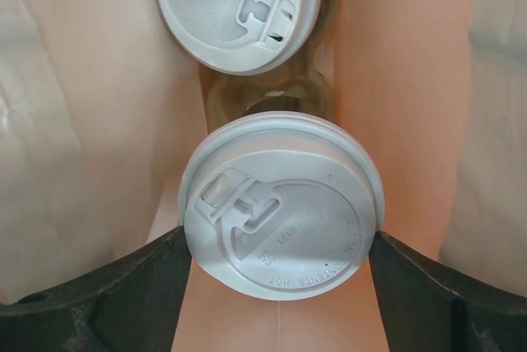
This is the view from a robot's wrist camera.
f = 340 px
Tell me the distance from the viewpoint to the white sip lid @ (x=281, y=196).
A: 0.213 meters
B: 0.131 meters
B
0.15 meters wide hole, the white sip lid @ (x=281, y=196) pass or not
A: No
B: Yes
B
